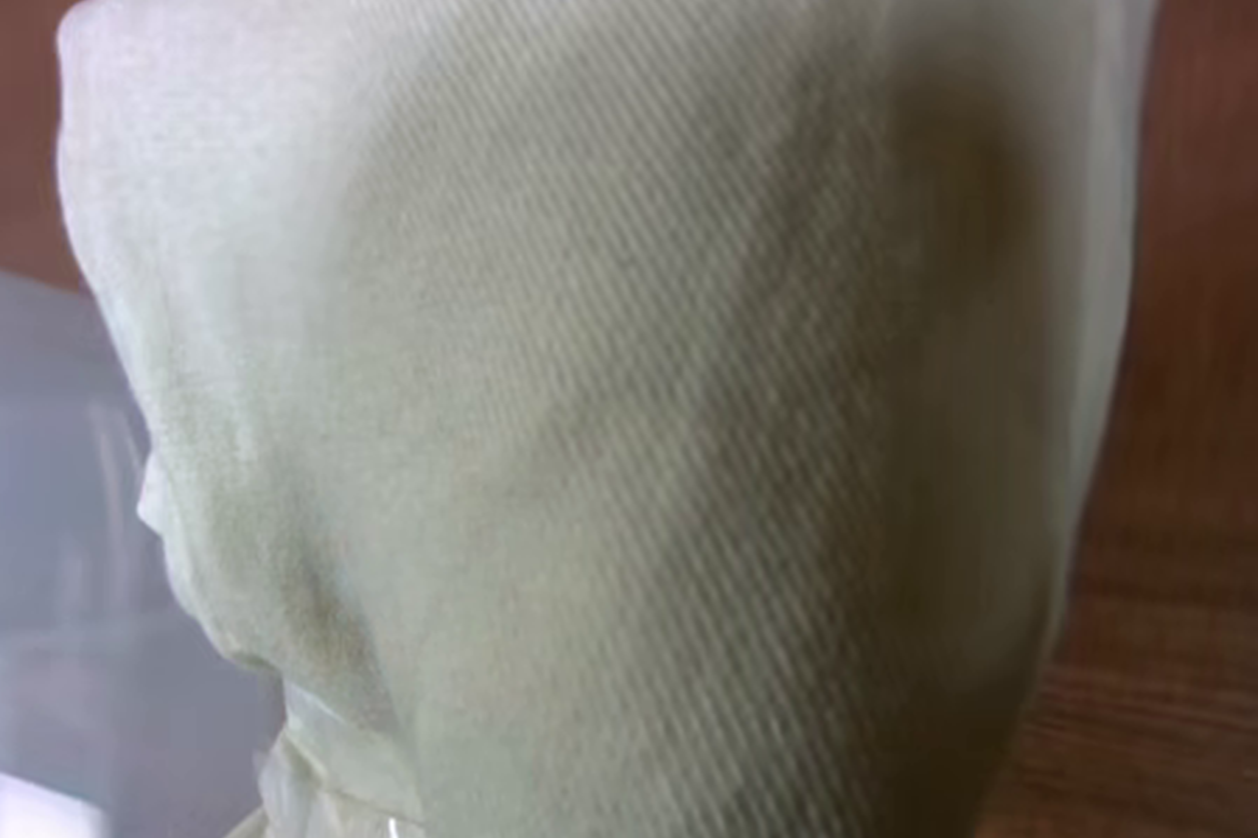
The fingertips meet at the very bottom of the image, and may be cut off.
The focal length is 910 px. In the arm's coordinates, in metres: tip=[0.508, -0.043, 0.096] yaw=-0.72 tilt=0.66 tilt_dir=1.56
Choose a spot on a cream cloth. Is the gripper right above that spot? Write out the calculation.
Cream cloth: at (609, 278)
Where the gripper would land: (935, 679)
Error right in the image ≈ 0.007 m (measured in the arm's xy plane; from this camera angle, the point appears left of the landing spot)
Error up in the image ≈ 0.049 m
Image right, in the arm's axes = (cos(yaw), sin(yaw)) = (cos(-0.72), sin(-0.72)) = (0.752, -0.659)
Image up, in the arm's axes = (-sin(yaw), cos(yaw)) = (0.659, 0.752)
Move = error right * image right + error up * image up = 0.007 * (0.752, -0.659) + 0.049 * (0.659, 0.752) = (0.038, 0.032) m
Target = tip + move = (0.508, -0.043) + (0.038, 0.032) = (0.546, -0.011) m
Length of the move = sqrt(0.038^2 + 0.032^2) = 0.050 m
Lined up (within 0.02 m)? 0.050 >= 0.02, so no
